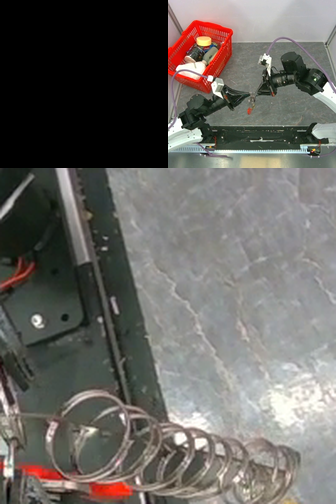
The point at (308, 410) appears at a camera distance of four hundred eighty-two millimetres.
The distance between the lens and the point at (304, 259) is five hundred twelve millimetres.
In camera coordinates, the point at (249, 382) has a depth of four hundred ninety-eight millimetres.
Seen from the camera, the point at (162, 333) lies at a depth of five hundred twenty-six millimetres.
